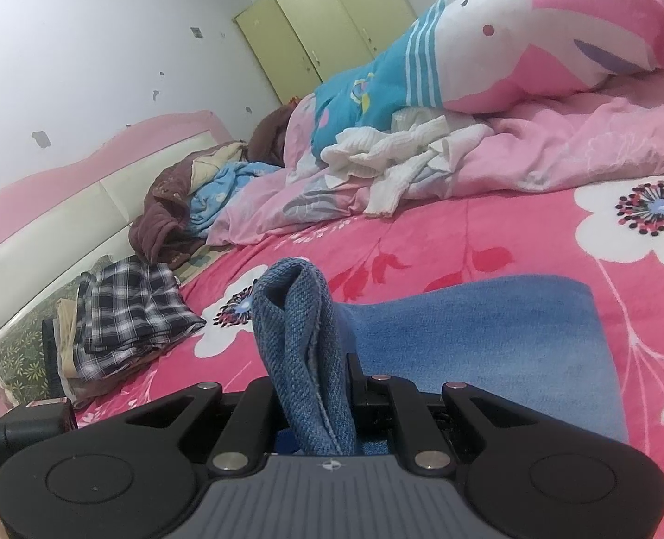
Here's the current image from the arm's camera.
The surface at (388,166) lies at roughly 62 cm from the camera.
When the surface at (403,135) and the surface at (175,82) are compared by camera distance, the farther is the surface at (175,82).
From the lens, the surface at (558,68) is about 42 cm away.
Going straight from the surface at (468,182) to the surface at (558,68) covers 29 cm.
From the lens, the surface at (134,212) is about 103 cm away.
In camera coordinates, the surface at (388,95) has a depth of 66 cm.
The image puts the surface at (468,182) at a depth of 48 cm.
